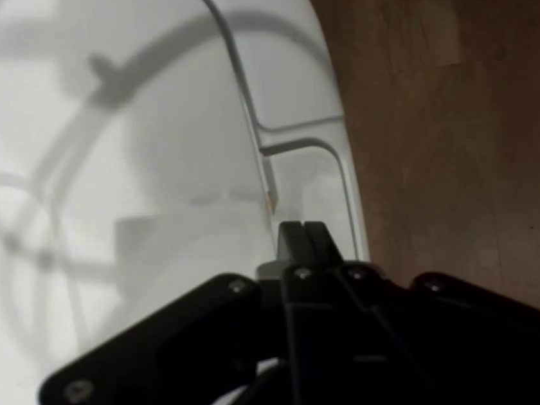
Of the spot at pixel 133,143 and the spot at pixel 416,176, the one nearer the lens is the spot at pixel 133,143.
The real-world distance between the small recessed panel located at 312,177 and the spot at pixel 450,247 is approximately 71.3 cm.
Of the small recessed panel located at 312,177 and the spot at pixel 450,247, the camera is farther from the spot at pixel 450,247.
